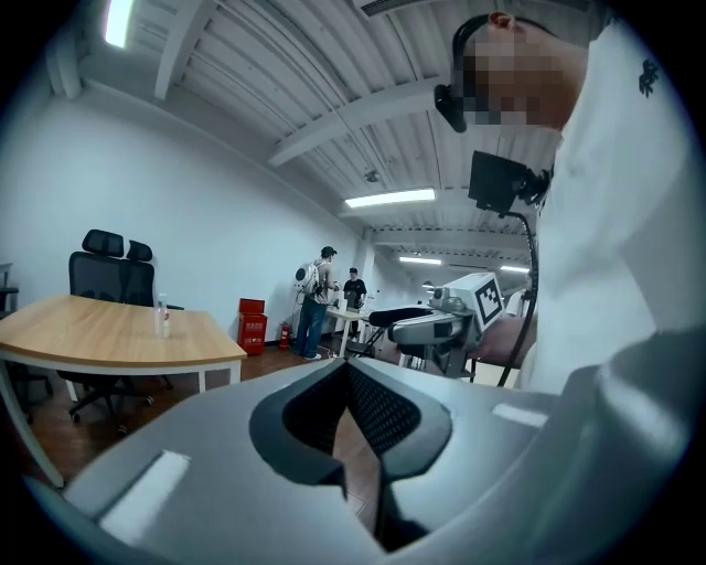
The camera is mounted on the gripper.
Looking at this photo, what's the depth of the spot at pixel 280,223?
roughly 181.5 centimeters
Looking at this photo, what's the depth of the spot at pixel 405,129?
roughly 109.3 centimeters
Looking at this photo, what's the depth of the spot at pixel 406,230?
roughly 289.8 centimeters
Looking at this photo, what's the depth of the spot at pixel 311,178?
roughly 199.0 centimeters
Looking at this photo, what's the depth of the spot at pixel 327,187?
roughly 215.7 centimeters
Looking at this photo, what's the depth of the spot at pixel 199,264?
roughly 122.0 centimeters
